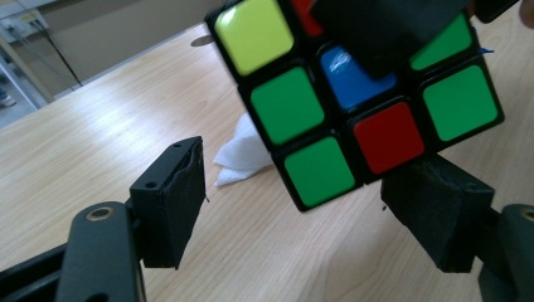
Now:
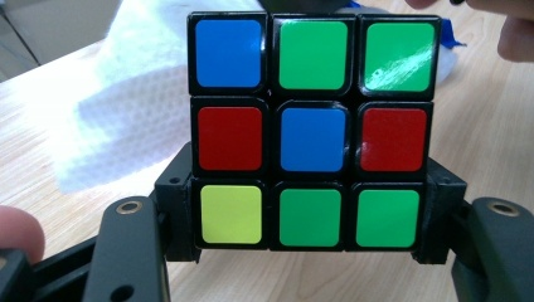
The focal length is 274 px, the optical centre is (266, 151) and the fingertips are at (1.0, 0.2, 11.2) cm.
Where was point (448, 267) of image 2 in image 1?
[474, 276]
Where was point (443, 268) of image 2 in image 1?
[468, 277]
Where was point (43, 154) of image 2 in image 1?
[89, 168]
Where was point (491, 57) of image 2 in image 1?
[520, 60]
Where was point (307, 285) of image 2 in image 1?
[332, 291]
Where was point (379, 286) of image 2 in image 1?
[403, 294]
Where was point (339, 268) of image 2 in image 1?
[363, 276]
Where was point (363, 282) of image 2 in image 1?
[386, 289]
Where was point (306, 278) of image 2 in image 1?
[331, 285]
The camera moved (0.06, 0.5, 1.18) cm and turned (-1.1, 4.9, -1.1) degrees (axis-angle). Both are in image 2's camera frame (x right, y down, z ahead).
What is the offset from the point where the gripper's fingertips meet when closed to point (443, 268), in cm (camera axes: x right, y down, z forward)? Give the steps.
Same point in image 1: (468, 277)
Lens distortion: small
Corrected for the turn = (468, 277) rotated by (1.1, -4.9, 1.1) degrees = (430, 267)
Shift in x = 430 − 443 = -13 px
Pixels from centre = 430 − 266 = 164 px
Depth = (focal length × move right − pixels from centre × move ahead) / shift = (274 × 0.06 − 164 × 1.18) / (-13) = (16.44 − 193.52) / (-13) = -177.08 / (-13) = 13.6 cm
Right of the camera ≈ 8.9 cm
Down from the camera ≈ 5.9 cm
Offset = (right, down, depth) − fingertips = (8.9, 5.9, 13.6) − (1.0, 0.2, 11.2) = (7.9, 5.7, 2.4) cm
Between the fingers? no
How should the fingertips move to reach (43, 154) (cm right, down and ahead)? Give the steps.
Same point in image 1: (89, 168)
Lens distortion: small
Corrected for the turn = (89, 168) rotated by (1.1, -4.9, 1.1) degrees = (54, 160)
Shift in x = 54 − 43 = 11 px
Pixels from centre = 54 − 266 = -212 px
Depth = (focal length × move right − pixels from centre × move ahead) / shift = (274 × 0.06 − (-212) × 1.18) / 11 = (16.44 − (-250.16)) / 11 = 266.6 / 11 = 24.2 cm
Right of the camera ≈ -19.9 cm
Down from the camera ≈ 0.3 cm
Offset = (right, down, depth) − fingertips = (-19.9, 0.3, 24.2) − (1.0, 0.2, 11.2) = (-20.9, 0.1, 13.0) cm
Between the fingers? no
